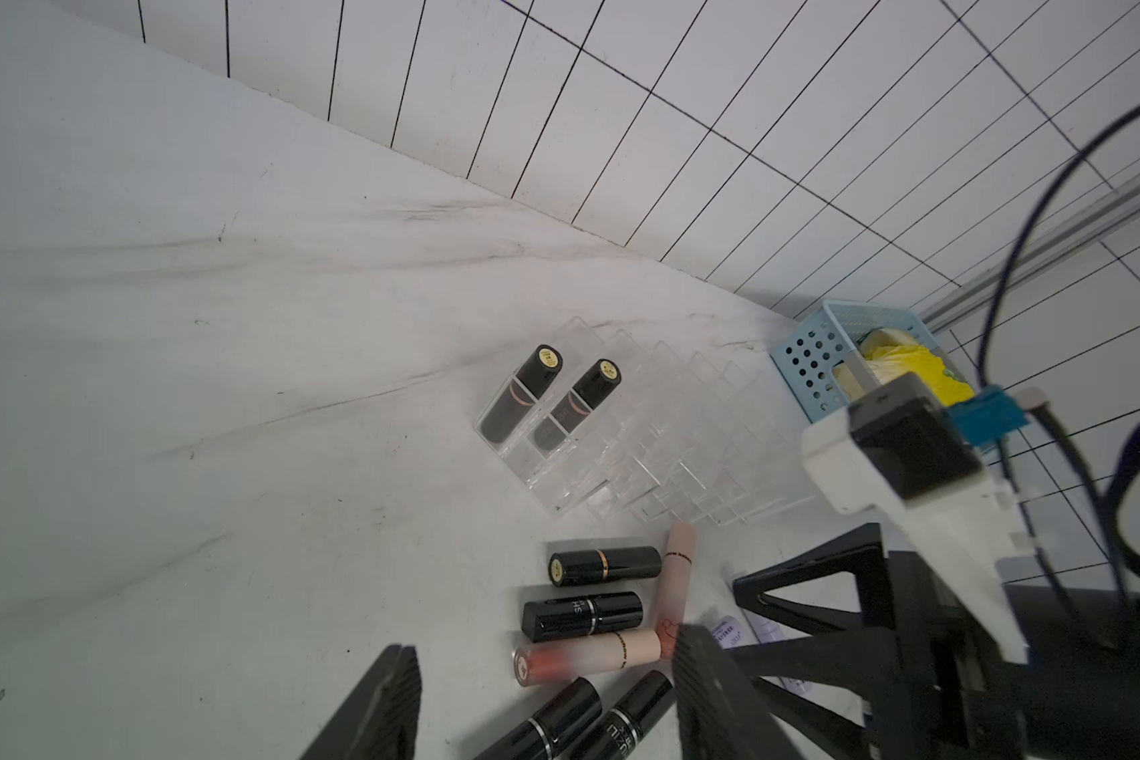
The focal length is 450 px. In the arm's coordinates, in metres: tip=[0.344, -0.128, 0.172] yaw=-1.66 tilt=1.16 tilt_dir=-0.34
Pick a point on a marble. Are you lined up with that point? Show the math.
Marble: pixel (198, 321)
Where the gripper would land, going straight down: (361, 708)
Error right in the picture ≈ -0.125 m
Error up in the picture ≈ 0.171 m
Picture right, in the arm's axes = (cos(yaw), sin(yaw)) = (cos(-1.66), sin(-1.66)) = (-0.089, -0.996)
Picture up, in the arm's axes = (-sin(yaw), cos(yaw)) = (0.996, -0.089)
Move = error right · picture right + error up · picture up = -0.125 · (-0.089, -0.996) + 0.171 · (0.996, -0.089) = (0.181, 0.109) m
New position = tip + move = (0.344, -0.128) + (0.181, 0.109) = (0.525, -0.019) m
Distance to move = √(0.181² + 0.109²) = 0.211 m
Lined up (within 0.02 m)? 0.211 ≥ 0.02, so no
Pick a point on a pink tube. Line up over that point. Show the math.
Pink tube: pixel (679, 555)
Where the gripper would land, going straight down: (361, 708)
Error right in the picture ≈ 0.197 m
Error up in the picture ≈ 0.089 m
Picture right, in the arm's axes = (cos(yaw), sin(yaw)) = (cos(-1.66), sin(-1.66)) = (-0.089, -0.996)
Picture up, in the arm's axes = (-sin(yaw), cos(yaw)) = (0.996, -0.089)
Move = error right · picture right + error up · picture up = 0.197 · (-0.089, -0.996) + 0.089 · (0.996, -0.089) = (0.071, -0.204) m
New position = tip + move = (0.344, -0.128) + (0.071, -0.204) = (0.415, -0.332) m
Distance to move = √(0.071² + (-0.204)²) = 0.216 m
Already lined up (within 0.02 m)? 0.216 ≥ 0.02, so no
